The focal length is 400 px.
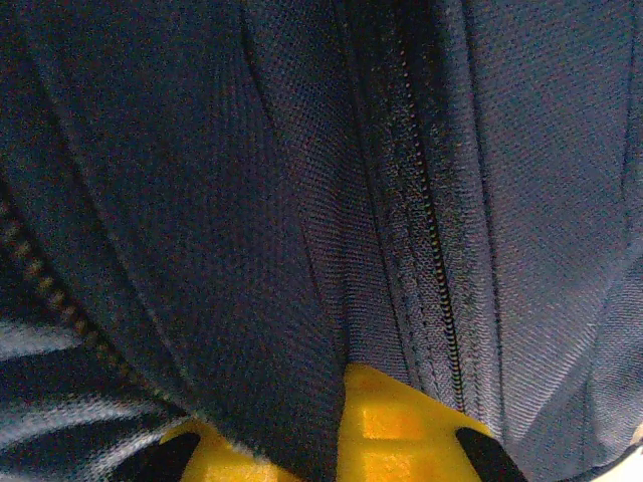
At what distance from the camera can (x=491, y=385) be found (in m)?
0.11

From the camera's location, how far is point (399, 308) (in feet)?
0.33

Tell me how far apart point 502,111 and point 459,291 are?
0.04 metres

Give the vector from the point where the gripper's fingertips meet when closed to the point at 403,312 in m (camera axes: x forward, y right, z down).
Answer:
(0.007, 0.019, -0.016)

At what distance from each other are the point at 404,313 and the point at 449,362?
19mm

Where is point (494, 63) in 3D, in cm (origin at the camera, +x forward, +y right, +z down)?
(8.1, 3.5, -3.6)

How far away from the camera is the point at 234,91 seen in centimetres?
7.0

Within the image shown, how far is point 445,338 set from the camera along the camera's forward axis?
101 mm

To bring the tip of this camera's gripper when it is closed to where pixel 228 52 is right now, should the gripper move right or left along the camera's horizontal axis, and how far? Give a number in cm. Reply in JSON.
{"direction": "left", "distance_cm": 1.8}

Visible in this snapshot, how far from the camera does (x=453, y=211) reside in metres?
0.09

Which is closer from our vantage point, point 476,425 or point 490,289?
point 476,425

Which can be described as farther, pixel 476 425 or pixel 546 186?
pixel 546 186

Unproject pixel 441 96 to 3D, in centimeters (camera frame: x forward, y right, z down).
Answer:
(7.9, 2.4, -2.8)

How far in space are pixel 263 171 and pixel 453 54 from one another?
0.141 ft

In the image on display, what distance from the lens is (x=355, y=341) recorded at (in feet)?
0.32

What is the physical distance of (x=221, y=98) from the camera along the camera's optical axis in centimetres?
6.9

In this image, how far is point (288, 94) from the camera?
0.252 ft

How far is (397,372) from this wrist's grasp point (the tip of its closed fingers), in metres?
0.02

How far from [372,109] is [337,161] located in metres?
0.01

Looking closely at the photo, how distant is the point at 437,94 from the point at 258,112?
0.117ft

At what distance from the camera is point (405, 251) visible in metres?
0.09

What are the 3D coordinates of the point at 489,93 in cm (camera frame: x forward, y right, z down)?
(8.2, 3.5, -3.0)
